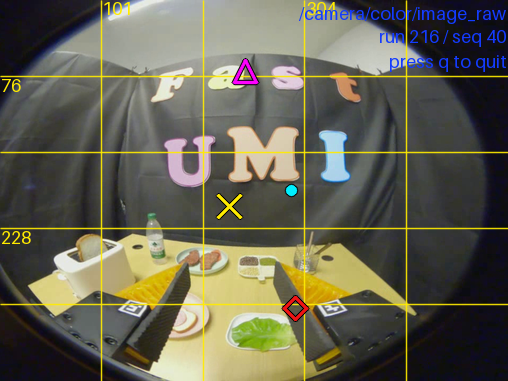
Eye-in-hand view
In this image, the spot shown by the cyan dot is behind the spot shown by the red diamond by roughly 83.5 cm.
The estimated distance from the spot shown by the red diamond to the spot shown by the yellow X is 86.2 cm.
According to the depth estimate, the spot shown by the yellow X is 92.6 cm from the camera.
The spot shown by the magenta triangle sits 89.1 cm from the camera.
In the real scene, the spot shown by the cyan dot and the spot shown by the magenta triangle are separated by 92.9 cm, point to point.
